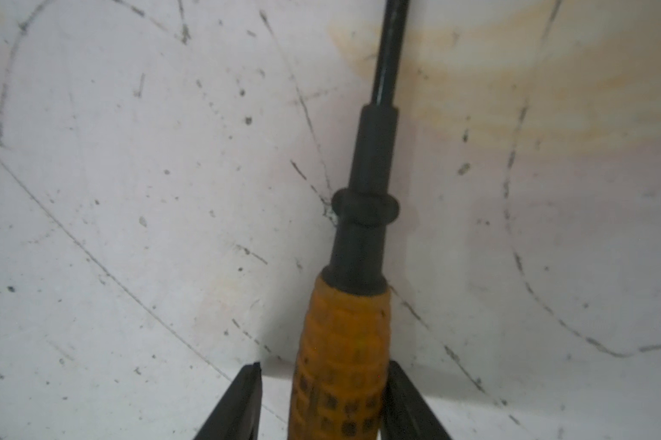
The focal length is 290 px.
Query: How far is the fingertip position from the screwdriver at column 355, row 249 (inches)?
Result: The fingertips are 2.0 in from the screwdriver at column 355, row 249.
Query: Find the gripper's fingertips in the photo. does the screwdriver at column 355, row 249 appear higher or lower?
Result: In the photo, the screwdriver at column 355, row 249 appears higher than the gripper's fingertips.
